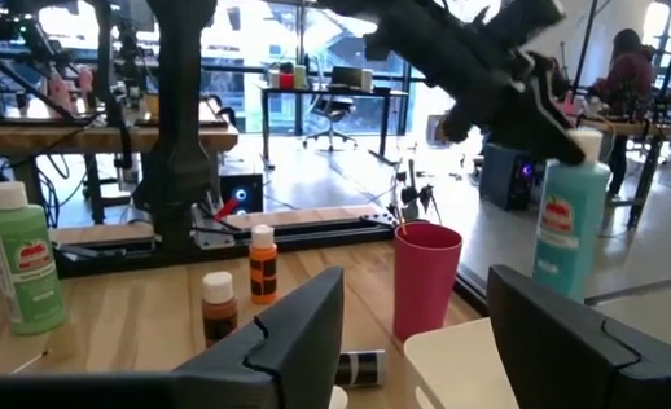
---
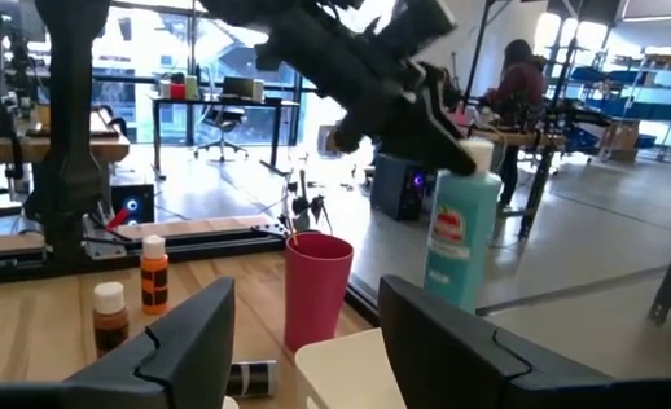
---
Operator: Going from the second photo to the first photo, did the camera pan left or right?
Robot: left
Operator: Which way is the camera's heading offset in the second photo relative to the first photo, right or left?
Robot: right
